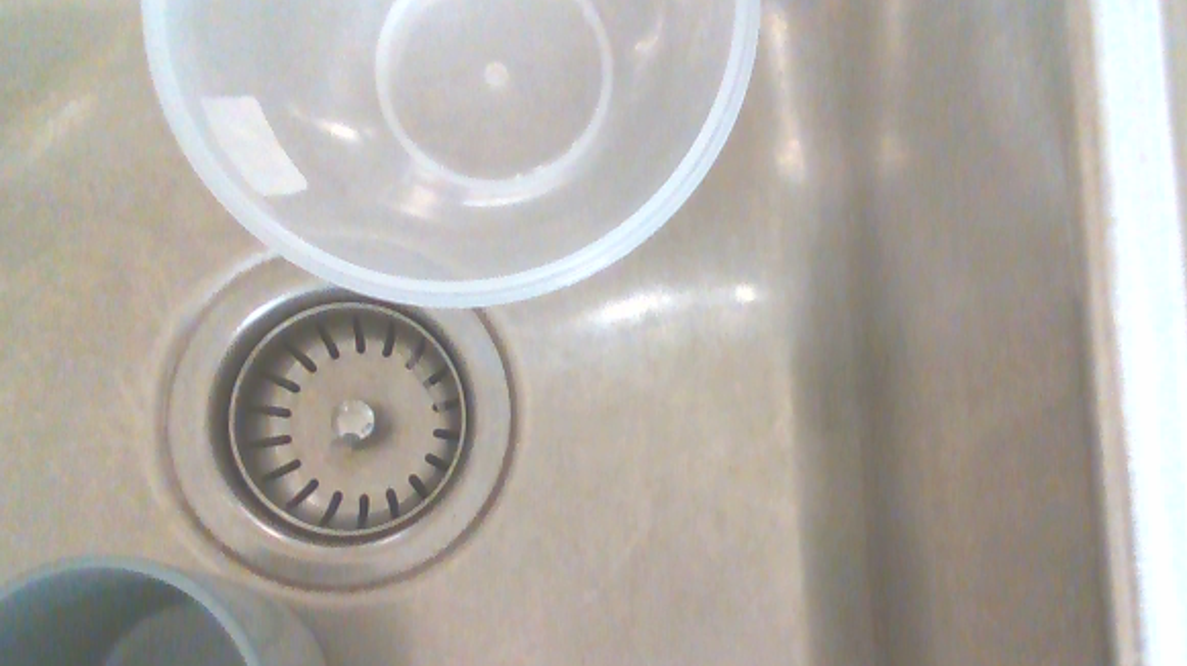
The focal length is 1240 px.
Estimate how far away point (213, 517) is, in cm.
41.0
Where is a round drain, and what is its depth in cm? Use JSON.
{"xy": [348, 421], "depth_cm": 41.4}
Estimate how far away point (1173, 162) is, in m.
0.22
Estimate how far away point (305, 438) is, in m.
0.41
